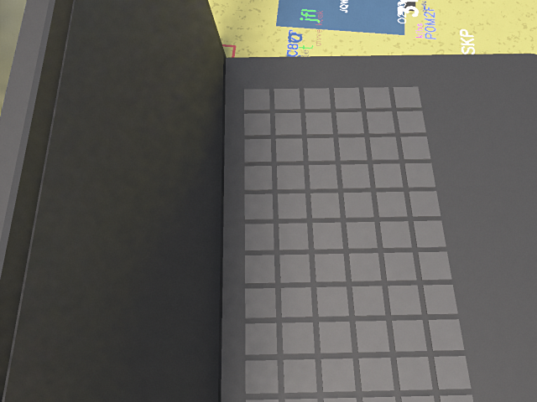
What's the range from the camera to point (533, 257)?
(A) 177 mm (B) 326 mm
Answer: (B)
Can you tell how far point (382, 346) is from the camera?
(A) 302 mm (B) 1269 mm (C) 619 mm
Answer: (A)
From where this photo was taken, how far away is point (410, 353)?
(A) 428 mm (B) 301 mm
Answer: (B)
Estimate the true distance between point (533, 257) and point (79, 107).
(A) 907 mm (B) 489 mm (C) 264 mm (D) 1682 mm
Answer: (C)
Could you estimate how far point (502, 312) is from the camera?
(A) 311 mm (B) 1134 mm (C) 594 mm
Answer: (A)
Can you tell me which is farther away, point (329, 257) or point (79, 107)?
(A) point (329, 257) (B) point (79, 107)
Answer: (A)
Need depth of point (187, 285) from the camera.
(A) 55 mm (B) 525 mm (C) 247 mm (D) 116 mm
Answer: (C)
